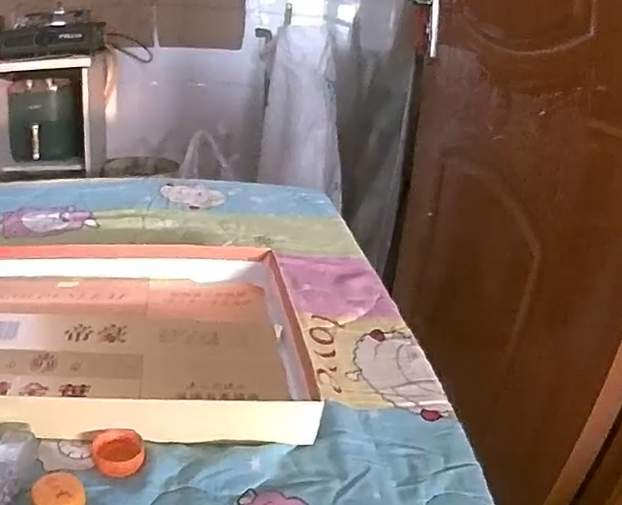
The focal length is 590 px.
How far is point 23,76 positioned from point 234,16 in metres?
0.848

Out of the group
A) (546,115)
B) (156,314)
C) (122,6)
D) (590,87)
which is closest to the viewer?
(156,314)

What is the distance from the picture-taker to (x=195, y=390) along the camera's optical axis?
386mm

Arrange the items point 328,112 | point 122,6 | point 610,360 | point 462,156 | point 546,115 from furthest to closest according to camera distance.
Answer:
point 122,6, point 328,112, point 462,156, point 546,115, point 610,360

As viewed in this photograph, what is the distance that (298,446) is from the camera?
352 mm

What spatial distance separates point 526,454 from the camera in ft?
2.380

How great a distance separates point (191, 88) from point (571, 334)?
1883 mm

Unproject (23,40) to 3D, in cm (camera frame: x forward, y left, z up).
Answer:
(159.8, 82.2, 69.7)

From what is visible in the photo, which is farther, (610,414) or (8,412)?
(610,414)

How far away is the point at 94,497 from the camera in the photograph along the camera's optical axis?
28.2 centimetres

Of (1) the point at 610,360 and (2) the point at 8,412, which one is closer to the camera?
(2) the point at 8,412

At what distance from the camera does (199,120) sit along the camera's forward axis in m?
2.276

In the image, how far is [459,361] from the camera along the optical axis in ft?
3.270

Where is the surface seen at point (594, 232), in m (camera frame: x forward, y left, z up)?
(0.636, -0.336, 0.038)

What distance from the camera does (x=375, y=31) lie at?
1990 mm

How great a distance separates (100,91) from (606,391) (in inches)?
69.61

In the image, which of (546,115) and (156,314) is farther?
(546,115)

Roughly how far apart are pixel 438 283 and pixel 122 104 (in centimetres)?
155.2

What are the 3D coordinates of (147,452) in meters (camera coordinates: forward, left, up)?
(0.323, 0.094, -0.117)

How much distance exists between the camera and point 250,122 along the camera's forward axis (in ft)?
7.609

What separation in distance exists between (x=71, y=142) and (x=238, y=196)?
1.293 metres

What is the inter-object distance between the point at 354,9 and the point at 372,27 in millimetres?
240

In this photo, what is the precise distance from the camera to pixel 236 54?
222.5cm
